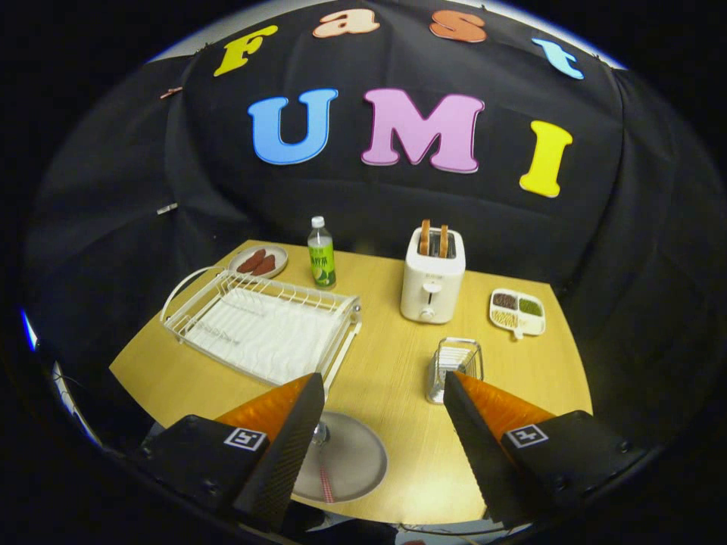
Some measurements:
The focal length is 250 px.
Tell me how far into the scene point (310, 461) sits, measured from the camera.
It's roughly 9.9 in from the lens.

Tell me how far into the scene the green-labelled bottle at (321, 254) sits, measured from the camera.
It's roughly 21.9 in from the lens.

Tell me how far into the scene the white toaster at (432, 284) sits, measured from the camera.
It's roughly 17.7 in from the lens.

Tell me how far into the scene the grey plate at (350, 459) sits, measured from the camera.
It's roughly 10.1 in from the lens.

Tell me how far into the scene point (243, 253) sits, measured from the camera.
It's roughly 30.0 in from the lens.

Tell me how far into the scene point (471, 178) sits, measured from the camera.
It's roughly 24.5 in from the lens.

